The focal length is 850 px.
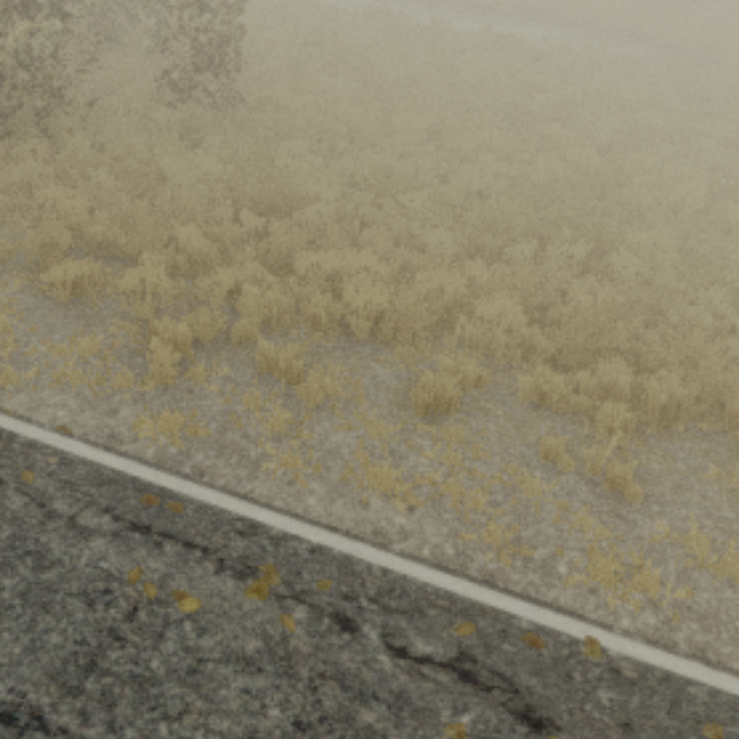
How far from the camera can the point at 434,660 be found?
19.5ft

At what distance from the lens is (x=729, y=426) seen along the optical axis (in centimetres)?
896

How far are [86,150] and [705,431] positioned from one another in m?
9.06

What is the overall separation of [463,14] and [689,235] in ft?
54.4

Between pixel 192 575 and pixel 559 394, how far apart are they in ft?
14.4

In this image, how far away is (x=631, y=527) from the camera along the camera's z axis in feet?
25.2

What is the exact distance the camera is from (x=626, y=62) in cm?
2097

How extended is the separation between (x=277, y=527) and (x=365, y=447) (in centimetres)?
151

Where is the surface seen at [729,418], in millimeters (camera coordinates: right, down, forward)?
(3414, 430, 8949)

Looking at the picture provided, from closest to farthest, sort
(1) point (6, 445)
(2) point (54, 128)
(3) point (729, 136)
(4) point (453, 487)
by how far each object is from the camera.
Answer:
(1) point (6, 445) → (4) point (453, 487) → (2) point (54, 128) → (3) point (729, 136)

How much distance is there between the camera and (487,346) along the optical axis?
975cm

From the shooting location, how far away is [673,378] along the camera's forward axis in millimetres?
9355

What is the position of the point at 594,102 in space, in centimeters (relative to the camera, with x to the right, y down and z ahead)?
(430, -531, 1720)

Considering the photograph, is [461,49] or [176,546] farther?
[461,49]

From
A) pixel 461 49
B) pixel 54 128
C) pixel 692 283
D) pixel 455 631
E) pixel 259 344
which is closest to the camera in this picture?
pixel 455 631

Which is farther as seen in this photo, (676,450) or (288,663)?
(676,450)

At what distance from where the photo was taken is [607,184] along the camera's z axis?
13845 mm

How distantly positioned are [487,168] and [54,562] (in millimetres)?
10138

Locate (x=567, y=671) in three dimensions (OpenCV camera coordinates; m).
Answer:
(1.26, 1.98, 6.10)

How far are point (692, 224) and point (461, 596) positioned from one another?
340 inches

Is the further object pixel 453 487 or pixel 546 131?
pixel 546 131

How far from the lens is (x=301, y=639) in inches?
231

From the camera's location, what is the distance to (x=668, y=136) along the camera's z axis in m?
17.2
